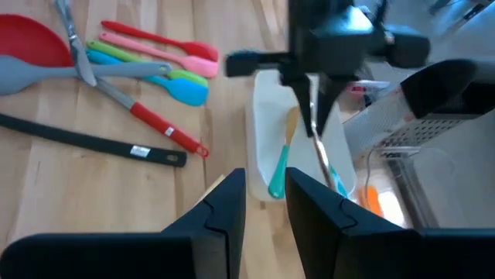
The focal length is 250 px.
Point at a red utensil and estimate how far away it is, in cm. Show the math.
Pixel: (196, 49)
Opposite edges: (101, 23), (218, 54)
Size in the image = √((218 - 101)² + (54 - 23)²) = 121 px
True size ≈ 20.6 cm
Distance = focal length · true size / size in the image = 250 · 20.6 / 121 = 42.6 cm
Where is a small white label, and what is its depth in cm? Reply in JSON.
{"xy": [140, 151], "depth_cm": 35.4}
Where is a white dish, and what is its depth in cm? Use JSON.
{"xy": [274, 98], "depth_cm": 44.1}
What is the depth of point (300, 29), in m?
0.21
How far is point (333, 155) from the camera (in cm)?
37.9
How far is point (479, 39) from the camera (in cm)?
270.4
